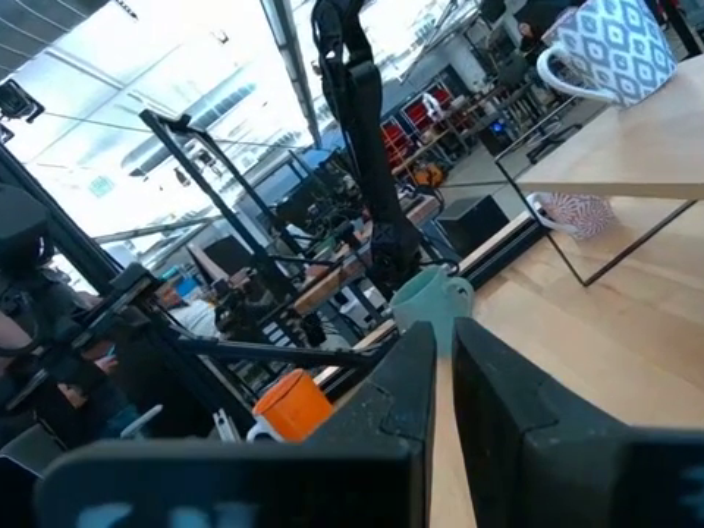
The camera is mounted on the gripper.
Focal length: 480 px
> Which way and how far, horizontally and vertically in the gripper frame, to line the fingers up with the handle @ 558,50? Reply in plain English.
Move the gripper 14.6 cm to the right and 8.7 cm up.
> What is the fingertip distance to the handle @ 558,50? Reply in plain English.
My estimate: 43.3 cm.
